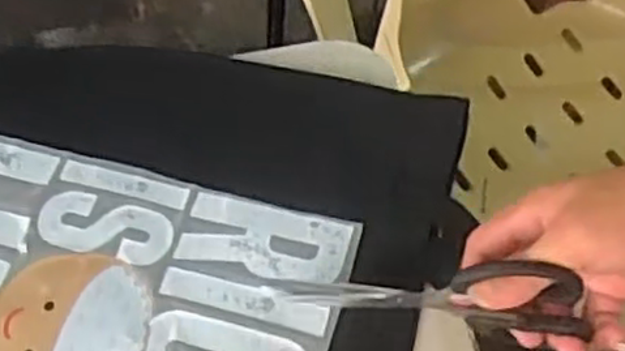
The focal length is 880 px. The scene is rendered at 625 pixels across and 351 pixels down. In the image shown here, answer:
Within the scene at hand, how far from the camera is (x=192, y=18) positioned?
168.5 centimetres

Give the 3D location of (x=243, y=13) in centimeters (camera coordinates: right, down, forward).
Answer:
(-13.4, -31.2, 169.4)

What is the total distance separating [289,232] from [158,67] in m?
0.156

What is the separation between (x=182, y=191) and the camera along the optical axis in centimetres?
57.3

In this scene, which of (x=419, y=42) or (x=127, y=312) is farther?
(x=419, y=42)

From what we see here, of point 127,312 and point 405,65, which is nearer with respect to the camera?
point 127,312

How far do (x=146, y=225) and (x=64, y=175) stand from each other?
70 millimetres

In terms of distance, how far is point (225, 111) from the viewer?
583 mm

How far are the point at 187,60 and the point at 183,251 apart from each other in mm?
139

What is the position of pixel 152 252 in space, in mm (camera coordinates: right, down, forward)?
(-101, 49, 550)

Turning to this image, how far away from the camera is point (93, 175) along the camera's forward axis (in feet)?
1.896

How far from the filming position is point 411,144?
568 mm

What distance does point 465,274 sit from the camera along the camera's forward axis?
441mm

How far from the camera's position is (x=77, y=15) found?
1879 mm

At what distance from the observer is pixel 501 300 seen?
0.433 metres

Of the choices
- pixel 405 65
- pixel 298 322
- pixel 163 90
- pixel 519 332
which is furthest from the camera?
pixel 405 65

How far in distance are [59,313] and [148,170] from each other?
4.37 inches

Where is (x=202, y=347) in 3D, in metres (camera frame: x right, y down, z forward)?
(-0.066, 0.103, 0.520)

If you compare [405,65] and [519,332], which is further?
[405,65]

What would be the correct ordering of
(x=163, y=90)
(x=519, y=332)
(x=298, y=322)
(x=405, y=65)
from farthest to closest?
(x=405, y=65)
(x=163, y=90)
(x=298, y=322)
(x=519, y=332)

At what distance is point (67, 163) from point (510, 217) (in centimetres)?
29.4

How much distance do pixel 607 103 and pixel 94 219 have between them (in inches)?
25.53

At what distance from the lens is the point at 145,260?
54.7cm
